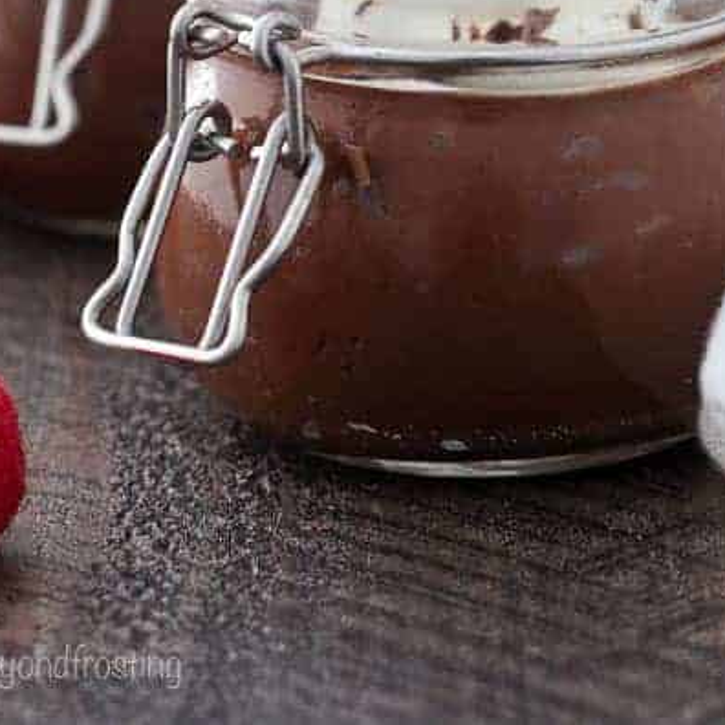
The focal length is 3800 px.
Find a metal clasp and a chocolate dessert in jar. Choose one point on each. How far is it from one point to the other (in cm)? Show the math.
Metal clasp: pixel (198, 147), depth ≈ 48.0 cm
Chocolate dessert in jar: pixel (464, 112), depth ≈ 46.5 cm
Difference in the image plane ≈ 3.4 cm
Depth difference = 48.0 - 46.5 = 1.5 cm
Straight-line distance = √(difference in the image plane² + depth difference²) = √(3.4² + 1.5²) = 3.7 cm
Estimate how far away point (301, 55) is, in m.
0.467
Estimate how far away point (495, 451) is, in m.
0.475
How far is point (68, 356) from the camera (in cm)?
52.5
